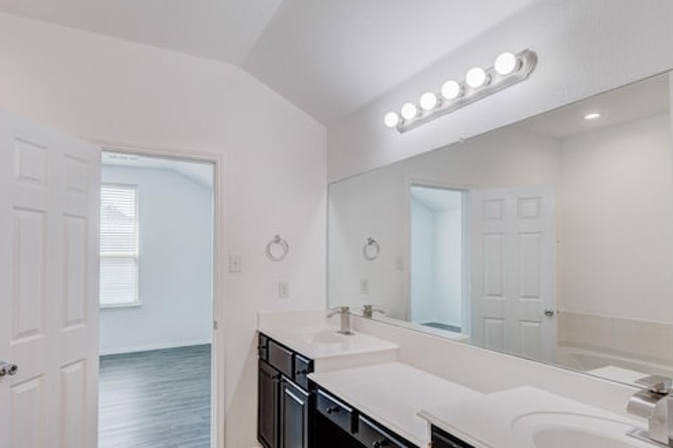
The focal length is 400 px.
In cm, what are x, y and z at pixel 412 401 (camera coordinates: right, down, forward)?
(31, 72, 160)

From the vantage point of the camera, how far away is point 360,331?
106 inches

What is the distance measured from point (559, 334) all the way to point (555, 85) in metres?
0.93

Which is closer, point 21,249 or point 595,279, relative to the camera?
point 595,279

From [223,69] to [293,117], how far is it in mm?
565

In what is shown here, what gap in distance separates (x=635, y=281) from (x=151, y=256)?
5.61 m

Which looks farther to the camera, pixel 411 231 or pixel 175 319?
pixel 175 319

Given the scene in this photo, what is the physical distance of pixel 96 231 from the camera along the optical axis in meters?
2.29

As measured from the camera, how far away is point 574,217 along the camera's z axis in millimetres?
1494

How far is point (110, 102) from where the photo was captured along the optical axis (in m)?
2.46

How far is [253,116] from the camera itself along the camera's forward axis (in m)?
2.88

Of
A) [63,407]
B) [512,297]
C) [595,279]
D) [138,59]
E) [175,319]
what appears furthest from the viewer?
[175,319]

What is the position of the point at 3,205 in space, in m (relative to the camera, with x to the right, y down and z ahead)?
(-1.42, -0.08, 1.73)

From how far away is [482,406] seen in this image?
4.30ft

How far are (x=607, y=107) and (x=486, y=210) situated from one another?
0.62m

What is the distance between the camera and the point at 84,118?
2.38 metres

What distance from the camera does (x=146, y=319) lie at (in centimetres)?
553

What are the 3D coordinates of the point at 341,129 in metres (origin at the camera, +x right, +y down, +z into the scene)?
(0.04, -0.67, 2.94)

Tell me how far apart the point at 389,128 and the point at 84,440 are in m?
2.44

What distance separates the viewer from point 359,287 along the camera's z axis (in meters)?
2.74

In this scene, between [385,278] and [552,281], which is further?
[385,278]

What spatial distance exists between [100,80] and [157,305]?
392 centimetres

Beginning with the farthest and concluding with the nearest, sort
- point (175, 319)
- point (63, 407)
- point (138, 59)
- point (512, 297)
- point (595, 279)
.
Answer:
1. point (175, 319)
2. point (138, 59)
3. point (63, 407)
4. point (512, 297)
5. point (595, 279)
